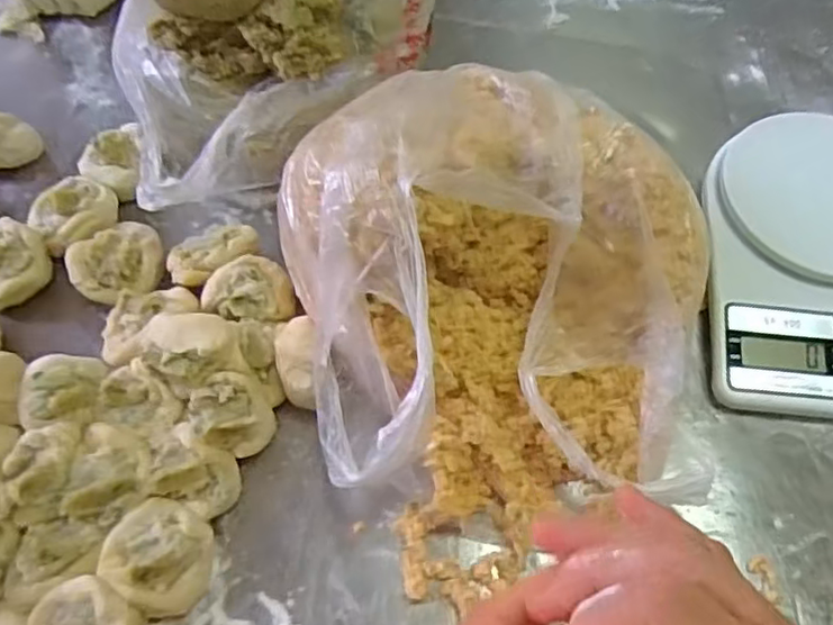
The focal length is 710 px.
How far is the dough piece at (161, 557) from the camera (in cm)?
34.4
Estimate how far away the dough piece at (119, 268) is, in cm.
42.5
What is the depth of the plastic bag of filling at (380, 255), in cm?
38.1
